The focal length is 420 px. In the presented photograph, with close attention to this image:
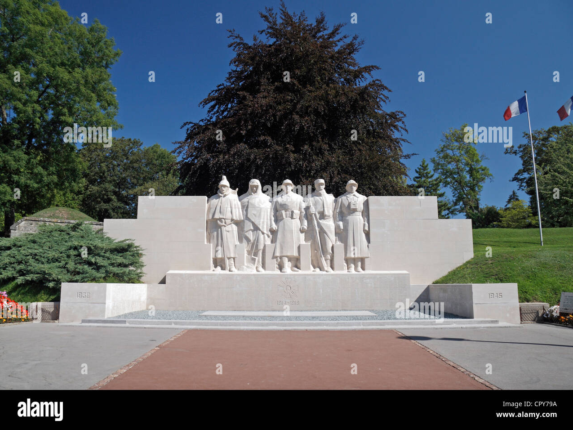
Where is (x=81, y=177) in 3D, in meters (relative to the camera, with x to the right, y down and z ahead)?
(-13.67, -2.50, 27.88)

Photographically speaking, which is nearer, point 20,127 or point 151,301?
point 151,301

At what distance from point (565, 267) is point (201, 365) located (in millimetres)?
12235

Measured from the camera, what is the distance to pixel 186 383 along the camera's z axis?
210 inches

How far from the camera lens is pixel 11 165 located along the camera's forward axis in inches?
887

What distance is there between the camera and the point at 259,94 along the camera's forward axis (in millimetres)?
20798

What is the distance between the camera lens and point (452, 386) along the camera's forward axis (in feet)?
17.4

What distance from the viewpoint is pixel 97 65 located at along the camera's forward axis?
1048 inches

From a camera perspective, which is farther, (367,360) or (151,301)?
(151,301)

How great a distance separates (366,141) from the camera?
2260cm

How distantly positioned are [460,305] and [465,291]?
0.64 meters

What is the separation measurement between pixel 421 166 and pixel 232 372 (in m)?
58.3

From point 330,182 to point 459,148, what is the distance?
3055 centimetres

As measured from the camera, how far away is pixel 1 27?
906 inches

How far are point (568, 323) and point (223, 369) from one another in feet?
30.4

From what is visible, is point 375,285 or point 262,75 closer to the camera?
point 375,285

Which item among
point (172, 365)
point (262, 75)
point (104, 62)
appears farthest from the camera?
point (104, 62)

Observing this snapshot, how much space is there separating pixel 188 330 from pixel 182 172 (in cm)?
1420

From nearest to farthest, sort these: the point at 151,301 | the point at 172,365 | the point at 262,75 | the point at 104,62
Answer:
the point at 172,365
the point at 151,301
the point at 262,75
the point at 104,62

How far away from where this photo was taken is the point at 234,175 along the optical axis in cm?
2141

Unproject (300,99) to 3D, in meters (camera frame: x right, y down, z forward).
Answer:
(0.73, -5.82, 21.11)

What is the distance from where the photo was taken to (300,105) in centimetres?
2051

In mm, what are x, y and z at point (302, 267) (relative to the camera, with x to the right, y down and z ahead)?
(567, 1832, 14656)
